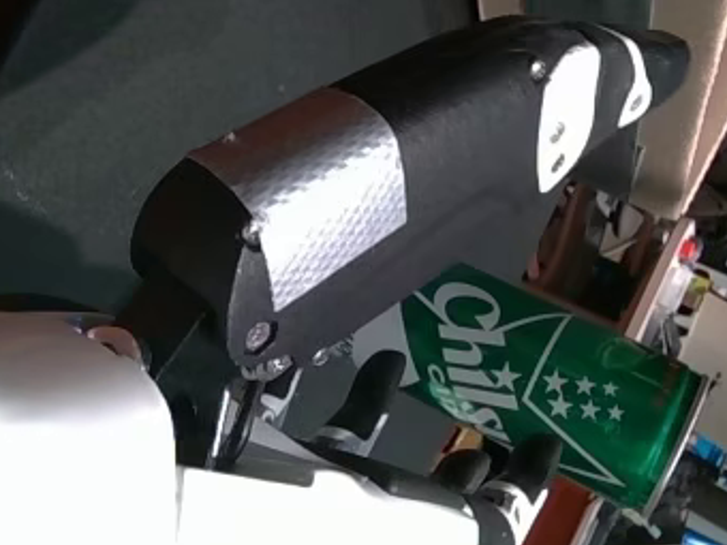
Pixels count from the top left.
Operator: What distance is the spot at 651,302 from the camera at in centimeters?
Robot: 188.1
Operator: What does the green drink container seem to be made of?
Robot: Shiny metal, likely aluminum
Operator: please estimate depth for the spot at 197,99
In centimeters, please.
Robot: 19.7
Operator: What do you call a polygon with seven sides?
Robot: A heptagon
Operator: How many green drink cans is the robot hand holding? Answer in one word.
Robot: One
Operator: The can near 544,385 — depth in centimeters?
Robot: 27.0
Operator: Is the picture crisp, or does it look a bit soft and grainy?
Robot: A bit soft and grainy
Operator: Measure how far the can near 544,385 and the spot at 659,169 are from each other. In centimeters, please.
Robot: 13.0
